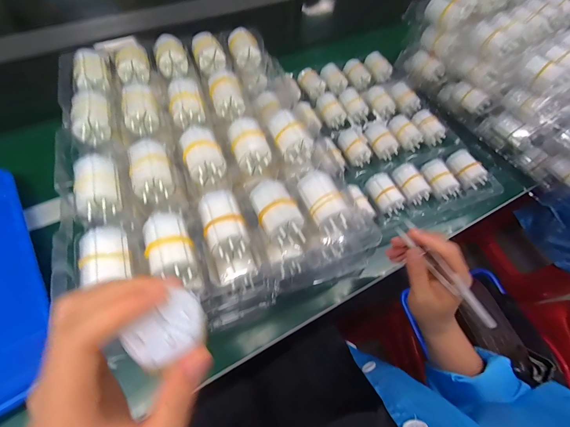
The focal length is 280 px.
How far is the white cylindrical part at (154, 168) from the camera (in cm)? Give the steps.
Edges: (149, 139), (149, 203)
Real span ≈ 6.7 cm
Span in pixels = 203 - 139 = 64 px
Distance = focal length * real span / span in pixels = 280 * 6.7 / 64 = 29.3 cm
